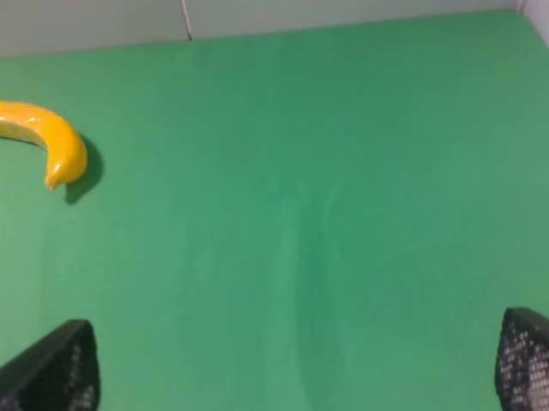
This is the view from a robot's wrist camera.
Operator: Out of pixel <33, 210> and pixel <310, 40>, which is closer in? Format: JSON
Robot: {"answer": "pixel <33, 210>"}
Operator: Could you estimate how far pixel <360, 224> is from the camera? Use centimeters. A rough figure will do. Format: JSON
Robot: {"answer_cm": 45}
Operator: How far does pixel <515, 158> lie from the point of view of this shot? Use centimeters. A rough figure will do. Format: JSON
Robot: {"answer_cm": 49}
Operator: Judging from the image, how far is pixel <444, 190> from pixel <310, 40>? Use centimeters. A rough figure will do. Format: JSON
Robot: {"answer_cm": 27}
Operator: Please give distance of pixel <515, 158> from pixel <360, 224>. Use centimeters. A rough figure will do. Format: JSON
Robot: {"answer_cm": 17}
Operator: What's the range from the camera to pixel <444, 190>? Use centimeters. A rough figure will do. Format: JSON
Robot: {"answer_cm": 47}
